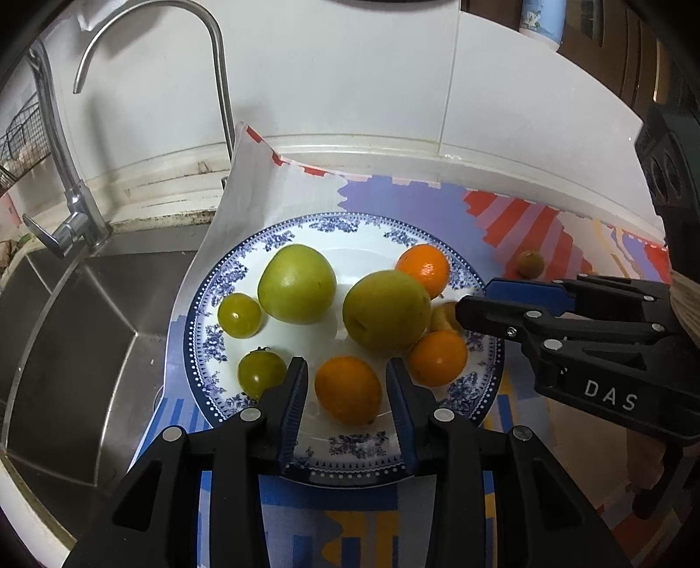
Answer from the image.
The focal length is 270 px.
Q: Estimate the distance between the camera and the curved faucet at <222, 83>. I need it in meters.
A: Around 0.154 metres.
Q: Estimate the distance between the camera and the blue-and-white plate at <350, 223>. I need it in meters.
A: Around 0.242 metres.
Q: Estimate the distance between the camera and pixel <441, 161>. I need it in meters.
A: Around 0.290 metres.
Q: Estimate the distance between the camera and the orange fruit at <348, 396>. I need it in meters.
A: Around 0.113 metres.
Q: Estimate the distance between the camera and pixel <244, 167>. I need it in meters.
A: Around 0.213 metres.
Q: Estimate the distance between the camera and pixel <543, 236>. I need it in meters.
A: Around 0.274 metres.
